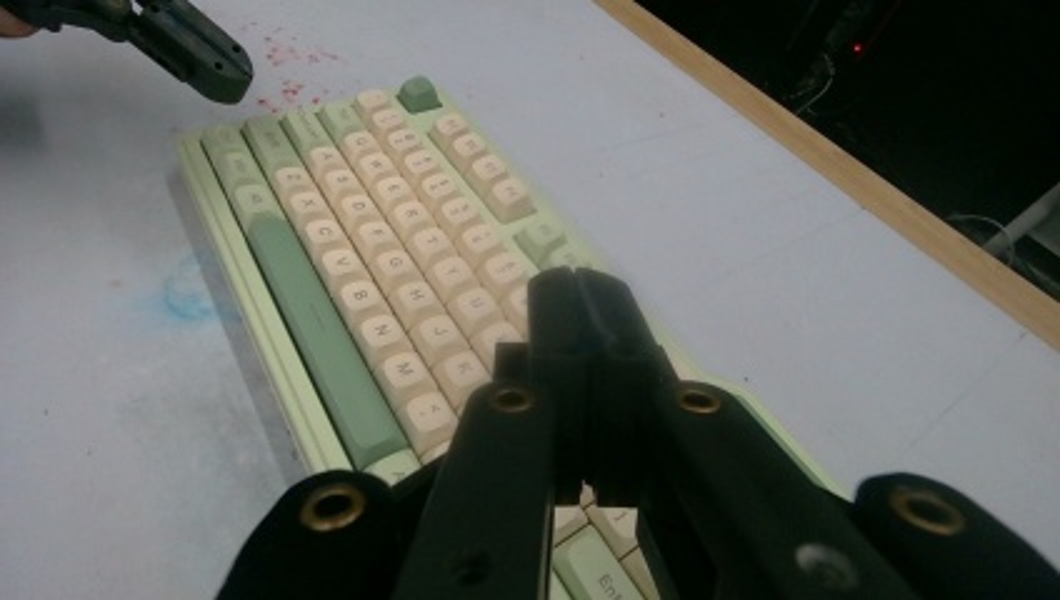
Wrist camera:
To get the green spacebar out of the picture by the longest sideways route, do I slide it left or right? Return JSON. Answer: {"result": "right"}
If the camera rolled a half turn around its lens axis, which side of the image would the green spacebar be on, left or right? Return JSON. Answer: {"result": "right"}
